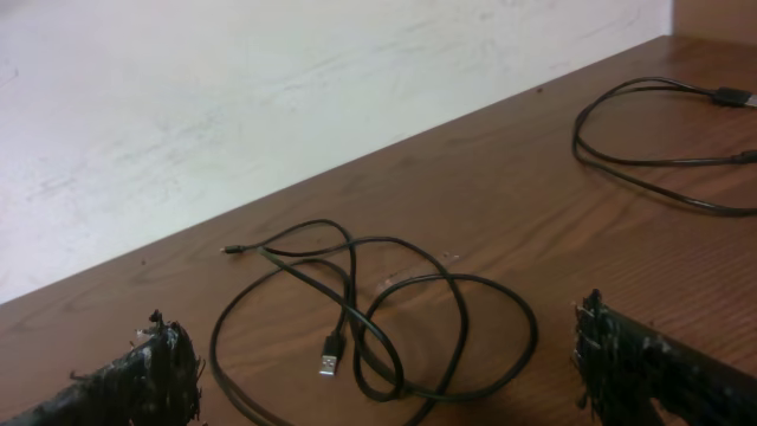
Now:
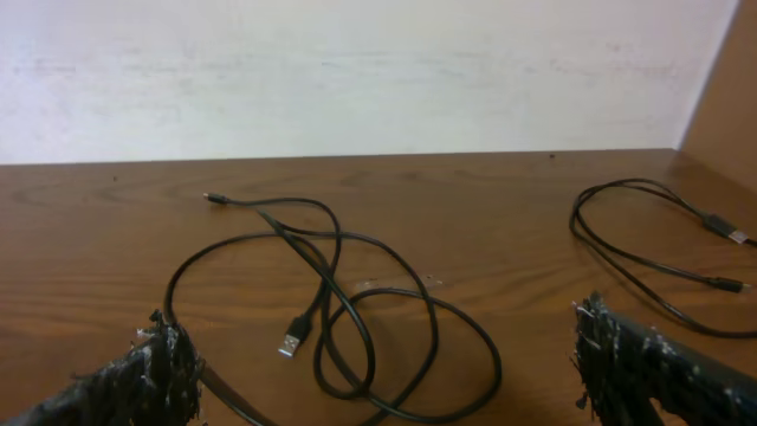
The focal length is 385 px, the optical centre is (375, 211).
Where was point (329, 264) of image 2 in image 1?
[348, 275]
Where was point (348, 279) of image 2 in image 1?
[368, 283]
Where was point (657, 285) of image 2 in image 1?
[678, 183]
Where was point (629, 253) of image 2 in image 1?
[641, 161]
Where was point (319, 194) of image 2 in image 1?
[324, 211]
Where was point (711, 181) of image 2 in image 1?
[714, 53]
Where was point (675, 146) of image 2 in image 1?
[667, 31]
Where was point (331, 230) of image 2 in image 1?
[342, 241]
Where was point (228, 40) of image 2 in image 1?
[194, 102]
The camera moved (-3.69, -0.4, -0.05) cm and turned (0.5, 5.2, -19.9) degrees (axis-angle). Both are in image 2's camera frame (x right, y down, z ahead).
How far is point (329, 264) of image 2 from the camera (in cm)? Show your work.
Match in image 1: (348, 275)
Lens distortion: small
With the camera's turn undone = (348, 275) rotated by (-0.5, -5.2, 19.9) degrees = (292, 260)
Shift in x = 292 - 329 = -37 px
Pixels from centre = 292 - 375 = -83 px
Depth = (focal length * move right - pixels from centre * move ahead) / shift = (385 * (-3.69) - (-83) * (-0.05)) / (-37) = (-1420.65 - 4.15) / (-37) = -1424.8 / (-37) = 38.5 cm
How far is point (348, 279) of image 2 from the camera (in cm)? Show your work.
Match in image 1: (368, 283)
Lens distortion: small
With the camera's turn undone = (368, 283) rotated by (-0.5, -5.2, 19.9) degrees = (309, 274)
Shift in x = 309 - 348 = -39 px
Pixels from centre = 309 - 375 = -66 px
Depth = (focal length * move right - pixels from centre * move ahead) / shift = (385 * (-3.69) - (-66) * (-0.05)) / (-39) = (-1420.65 - 3.3) / (-39) = -1423.95 / (-39) = 36.5 cm
